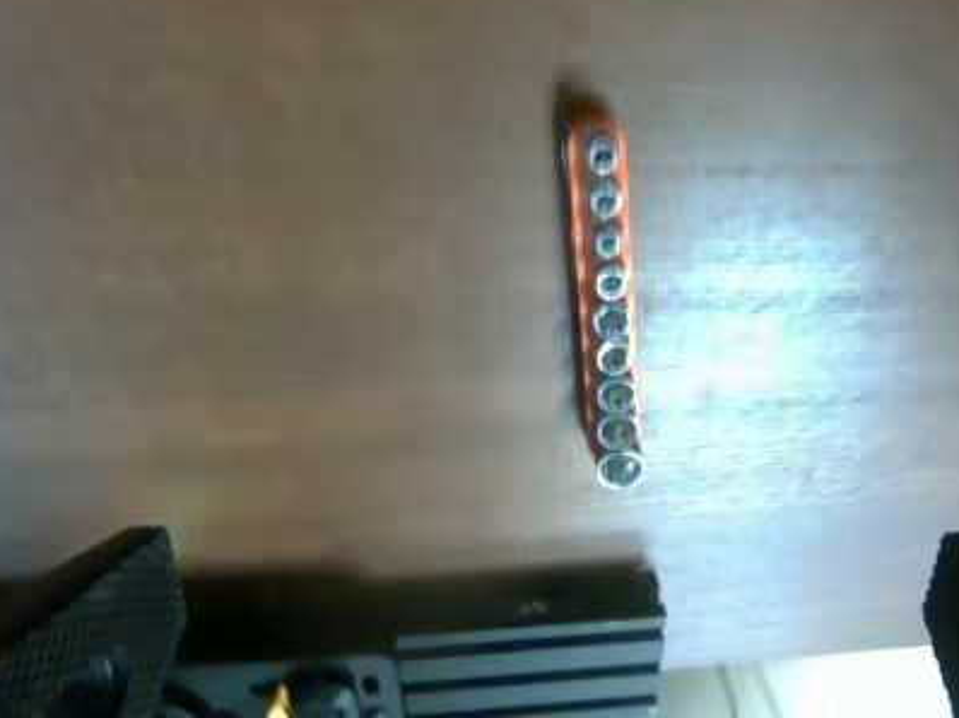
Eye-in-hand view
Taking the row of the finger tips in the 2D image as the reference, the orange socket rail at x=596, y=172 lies above it.
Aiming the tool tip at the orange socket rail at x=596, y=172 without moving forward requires 1.3 cm to the right and 1.0 cm up.
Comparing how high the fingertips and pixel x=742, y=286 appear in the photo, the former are lower.
